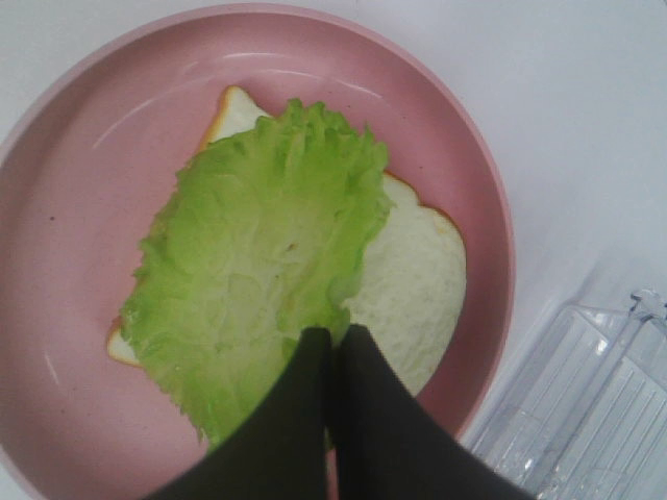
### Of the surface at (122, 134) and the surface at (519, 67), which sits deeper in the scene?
surface at (519, 67)

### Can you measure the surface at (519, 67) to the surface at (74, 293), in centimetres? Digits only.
21.9

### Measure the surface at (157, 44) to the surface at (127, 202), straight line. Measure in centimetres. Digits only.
5.8

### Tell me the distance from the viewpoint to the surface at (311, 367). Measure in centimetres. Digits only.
9.6

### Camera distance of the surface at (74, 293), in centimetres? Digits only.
19.1

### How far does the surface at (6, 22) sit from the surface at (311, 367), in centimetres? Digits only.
17.3

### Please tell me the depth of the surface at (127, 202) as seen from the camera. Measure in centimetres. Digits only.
19.4

